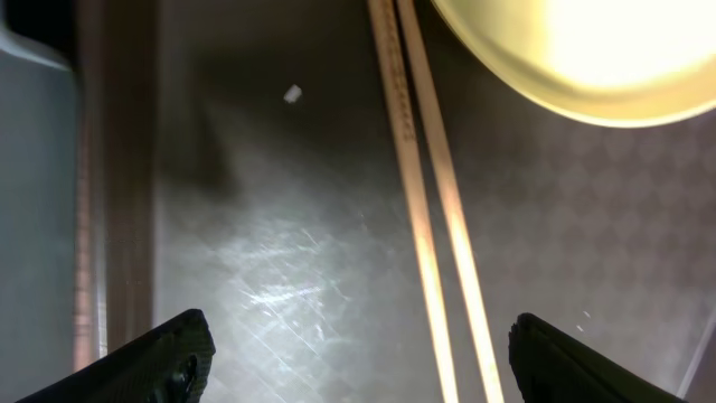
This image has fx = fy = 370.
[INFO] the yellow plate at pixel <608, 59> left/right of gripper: right
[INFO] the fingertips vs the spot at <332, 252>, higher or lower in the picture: lower
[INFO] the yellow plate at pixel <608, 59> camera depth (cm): 14.2
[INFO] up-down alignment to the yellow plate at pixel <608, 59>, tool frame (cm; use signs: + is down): -6.0
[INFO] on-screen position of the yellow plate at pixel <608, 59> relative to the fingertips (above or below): above
